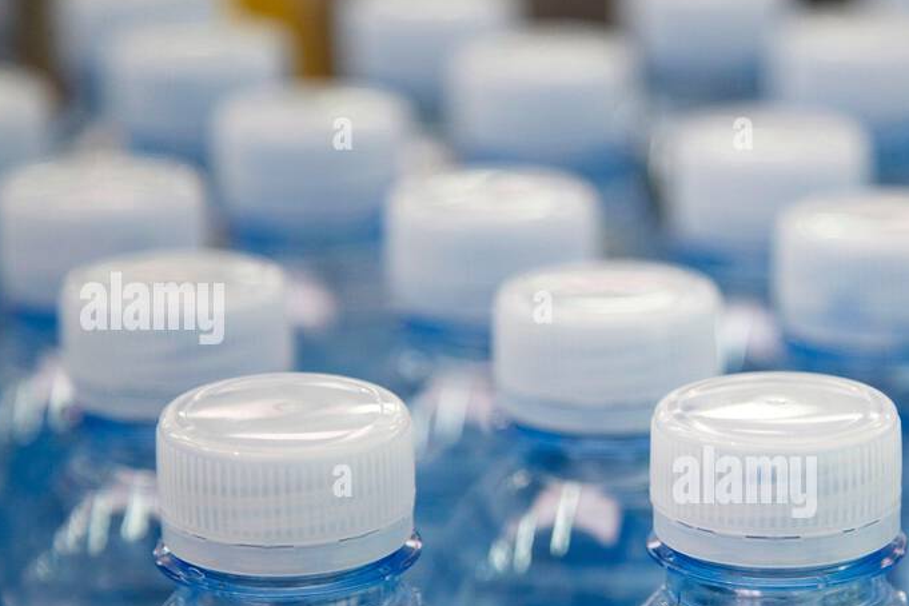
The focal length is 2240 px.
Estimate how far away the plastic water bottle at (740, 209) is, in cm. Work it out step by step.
Edges: (656, 179), (872, 179)
Actual span: about 3.6 cm
Span in pixels = 872 - 656 = 216 px
Distance from the camera = focal length * actual span / span in pixels = 2240 * 3.6 / 216 = 37.3 cm
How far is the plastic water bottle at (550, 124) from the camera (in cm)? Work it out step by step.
Edges: (606, 31), (607, 253)
Actual span: about 4.3 cm
Span in pixels = sqrt((607 - 606)^2 + (253 - 31)^2) = 222 px
Distance from the camera = focal length * actual span / span in pixels = 2240 * 4.3 / 222 = 43.4 cm
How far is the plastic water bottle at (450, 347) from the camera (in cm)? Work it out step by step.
Edges: (448, 167), (431, 532)
Actual span: about 5.5 cm
Span in pixels = sqrt((448 - 431)^2 + (532 - 167)^2) = 365 px
Distance from the camera = focal length * actual span / span in pixels = 2240 * 5.5 / 365 = 33.8 cm
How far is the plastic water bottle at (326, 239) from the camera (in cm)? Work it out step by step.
Edges: (311, 86), (311, 370)
Actual span: about 4.9 cm
Span in pixels = 370 - 86 = 284 px
Distance from the camera = focal length * actual span / span in pixels = 2240 * 4.9 / 284 = 38.6 cm
